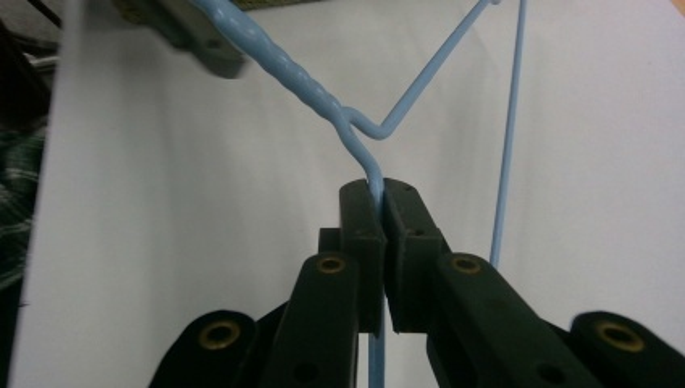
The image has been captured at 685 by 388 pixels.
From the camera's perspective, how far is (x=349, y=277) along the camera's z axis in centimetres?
6.8

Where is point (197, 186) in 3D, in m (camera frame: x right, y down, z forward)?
(-0.093, -0.004, 0.228)

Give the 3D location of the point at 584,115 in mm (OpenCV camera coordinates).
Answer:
(171, -55, 246)

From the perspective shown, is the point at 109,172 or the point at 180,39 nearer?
the point at 180,39

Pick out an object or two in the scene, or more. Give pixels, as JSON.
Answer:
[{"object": "hanger", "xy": [299, 76]}]

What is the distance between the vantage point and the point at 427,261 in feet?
0.249

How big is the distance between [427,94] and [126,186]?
21.5cm

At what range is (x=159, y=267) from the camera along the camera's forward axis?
0.208m

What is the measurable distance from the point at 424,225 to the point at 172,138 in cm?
21.6

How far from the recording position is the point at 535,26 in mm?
279

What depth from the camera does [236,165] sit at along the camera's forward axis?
0.233 meters

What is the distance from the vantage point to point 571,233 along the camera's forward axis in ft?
0.697

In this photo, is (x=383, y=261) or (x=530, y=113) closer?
(x=383, y=261)

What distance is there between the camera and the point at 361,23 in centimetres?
28.0

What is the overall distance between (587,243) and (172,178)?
0.263m

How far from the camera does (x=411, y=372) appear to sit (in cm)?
18.4

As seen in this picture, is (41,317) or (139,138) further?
(139,138)

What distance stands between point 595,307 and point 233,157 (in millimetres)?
236
